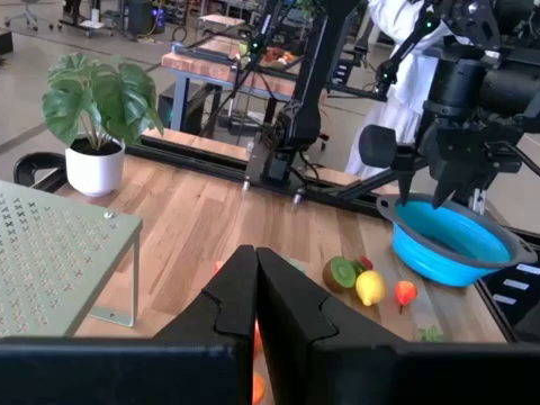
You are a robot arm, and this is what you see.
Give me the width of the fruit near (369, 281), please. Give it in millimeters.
40 mm
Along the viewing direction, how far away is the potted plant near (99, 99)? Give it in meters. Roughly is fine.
0.50 m
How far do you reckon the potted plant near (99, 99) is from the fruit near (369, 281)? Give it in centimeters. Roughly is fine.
46 cm
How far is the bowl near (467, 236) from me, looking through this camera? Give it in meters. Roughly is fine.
0.66 m
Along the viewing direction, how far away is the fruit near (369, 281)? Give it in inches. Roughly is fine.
20 in
